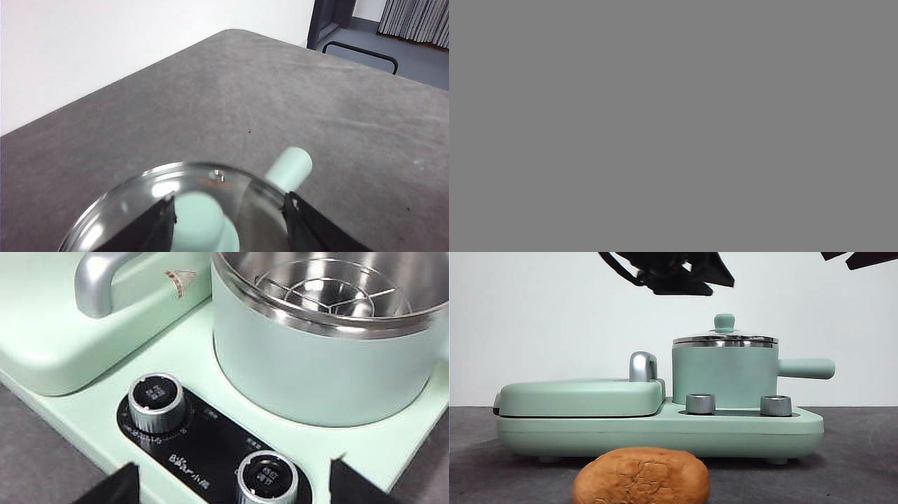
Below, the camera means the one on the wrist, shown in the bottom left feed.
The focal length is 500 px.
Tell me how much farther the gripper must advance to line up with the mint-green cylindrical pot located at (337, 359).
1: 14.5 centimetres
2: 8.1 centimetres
1
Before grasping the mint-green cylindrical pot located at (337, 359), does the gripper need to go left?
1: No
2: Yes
1
